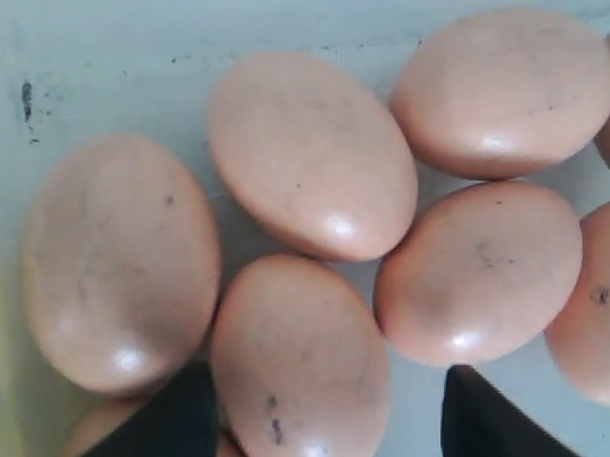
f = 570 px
For alignment with the smooth brown egg at (121, 257), what lateral step should the arm take?
A. right: 0.041m
B. left: 0.041m
B
